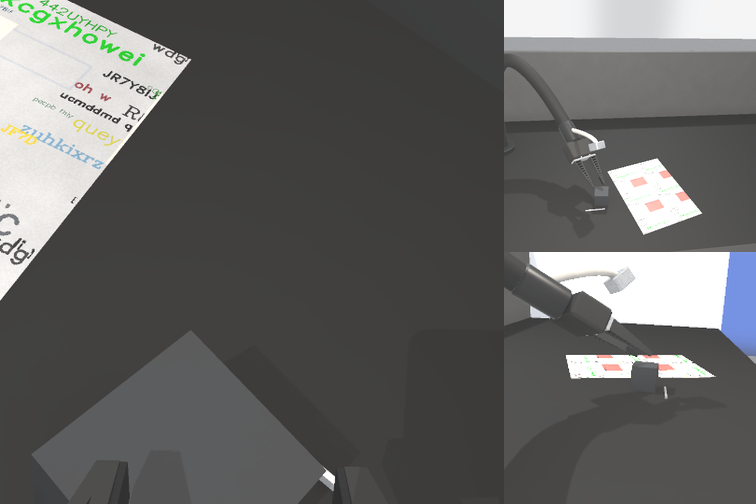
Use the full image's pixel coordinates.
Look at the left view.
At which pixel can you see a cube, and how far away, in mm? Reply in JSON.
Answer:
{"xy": [180, 439], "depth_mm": 132}

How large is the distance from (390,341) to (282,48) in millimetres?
151

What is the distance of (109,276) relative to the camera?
0.657 ft

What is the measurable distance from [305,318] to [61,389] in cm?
8.1

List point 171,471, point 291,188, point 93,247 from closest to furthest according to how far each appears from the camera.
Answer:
point 171,471, point 93,247, point 291,188

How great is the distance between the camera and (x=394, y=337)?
21.6 cm

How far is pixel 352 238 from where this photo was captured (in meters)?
0.236

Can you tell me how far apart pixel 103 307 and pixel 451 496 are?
119 millimetres

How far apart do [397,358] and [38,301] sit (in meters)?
0.117

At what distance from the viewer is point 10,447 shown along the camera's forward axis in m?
0.164

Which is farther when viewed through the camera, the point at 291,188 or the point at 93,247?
the point at 291,188

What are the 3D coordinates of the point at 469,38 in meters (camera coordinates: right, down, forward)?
(0.196, -0.192, 0.568)

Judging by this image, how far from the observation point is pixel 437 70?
0.314 meters

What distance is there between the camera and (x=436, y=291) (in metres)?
0.232

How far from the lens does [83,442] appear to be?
0.417 ft

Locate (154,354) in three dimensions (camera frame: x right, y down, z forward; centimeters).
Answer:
(-2.9, 3.1, 18.9)

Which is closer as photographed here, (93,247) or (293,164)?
(93,247)

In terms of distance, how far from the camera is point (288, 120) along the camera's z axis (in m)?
0.265
